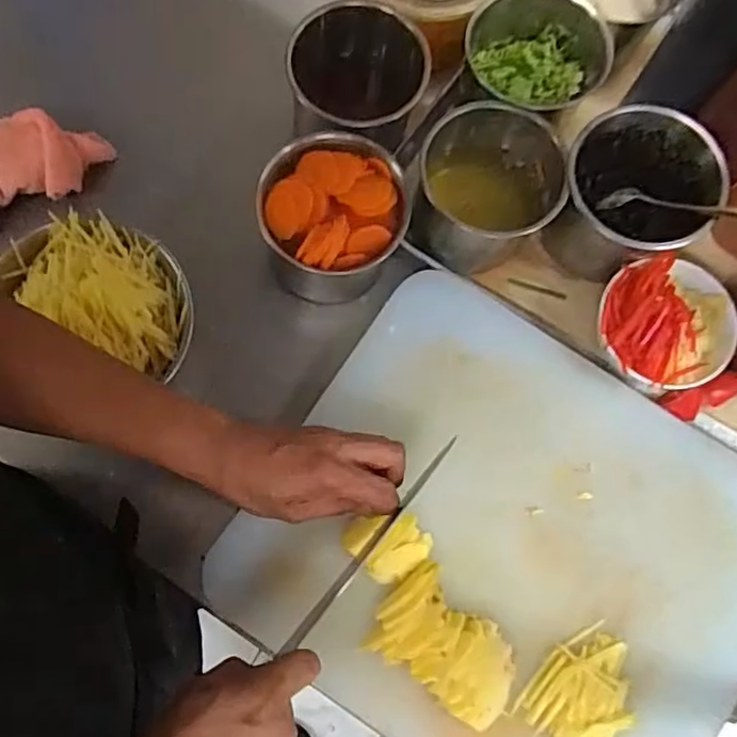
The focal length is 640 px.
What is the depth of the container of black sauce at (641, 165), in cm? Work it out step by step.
Edge pixels: (545, 251), (717, 142)
Physical span ~ 17.1 cm
Span in the image = sqrt((717 - 545)**2 + (251 - 142)**2) = 204 px
Distance = focal length * physical span / span in the image = 640 * 17.1 / 204 = 53.6 cm
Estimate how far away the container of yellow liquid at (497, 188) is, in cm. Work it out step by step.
Edge pixels: (480, 100), (480, 272)
Physical span ~ 14.7 cm
Span in the image = 272 - 100 = 172 px
Distance = focal length * physical span / span in the image = 640 * 14.7 / 172 = 54.7 cm
